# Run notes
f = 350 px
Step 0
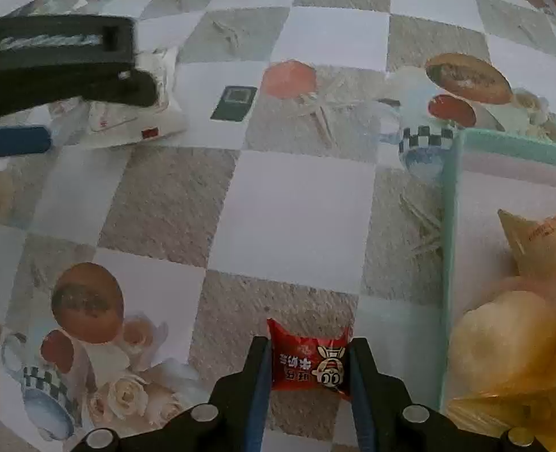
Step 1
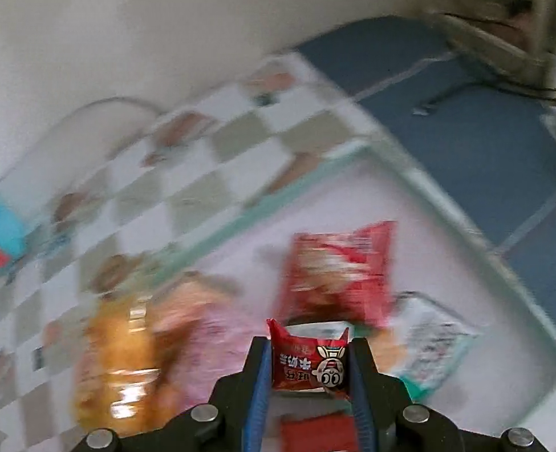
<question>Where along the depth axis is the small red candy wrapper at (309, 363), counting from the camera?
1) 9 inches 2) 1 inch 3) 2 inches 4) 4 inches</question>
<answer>4</answer>
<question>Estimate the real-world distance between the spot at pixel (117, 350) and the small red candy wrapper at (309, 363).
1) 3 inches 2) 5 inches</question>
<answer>2</answer>
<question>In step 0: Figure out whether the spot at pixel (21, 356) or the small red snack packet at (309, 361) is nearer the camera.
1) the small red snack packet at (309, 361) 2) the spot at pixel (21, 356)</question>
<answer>1</answer>
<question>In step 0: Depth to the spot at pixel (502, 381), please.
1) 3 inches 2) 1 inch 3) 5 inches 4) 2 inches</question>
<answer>1</answer>
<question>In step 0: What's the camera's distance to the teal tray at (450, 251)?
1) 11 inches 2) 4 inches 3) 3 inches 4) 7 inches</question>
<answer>2</answer>
